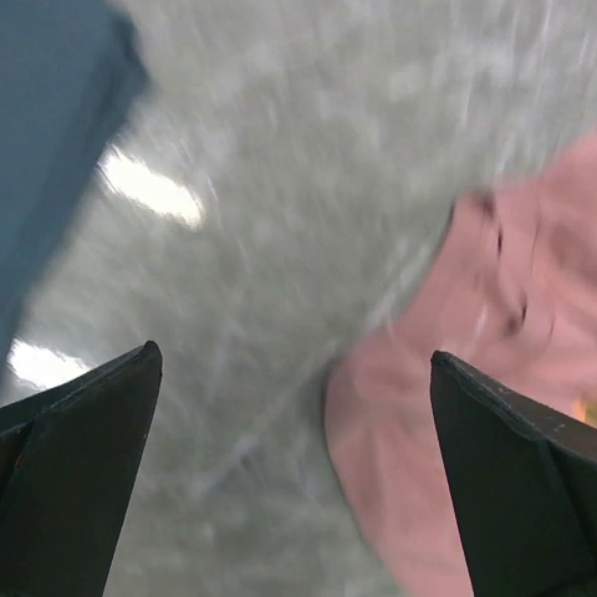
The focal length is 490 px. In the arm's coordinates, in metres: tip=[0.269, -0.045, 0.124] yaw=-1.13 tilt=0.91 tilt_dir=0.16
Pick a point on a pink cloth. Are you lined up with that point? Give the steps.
Pink cloth: pixel (572, 273)
Spot straight below the gripper: (231, 330)
Gap right in the picture: about 0.221 m
Gap up in the picture: about 0.036 m
Picture right, in the arm's axes = (cos(yaw), sin(yaw)) = (cos(-1.13), sin(-1.13)) = (0.427, -0.904)
Picture up, in the arm's axes = (-sin(yaw), cos(yaw)) = (0.904, 0.427)
Move = gap right * picture right + gap up * picture up = 0.221 * (0.427, -0.904) + 0.036 * (0.904, 0.427) = (0.127, -0.184) m
Goal = tip + move = (0.269, -0.045) + (0.127, -0.184) = (0.396, -0.229) m
Distance to move = sqrt(0.127^2 + (-0.184)^2) = 0.224 m
Lined up (within 0.02 m)? 0.224 >= 0.02, so no
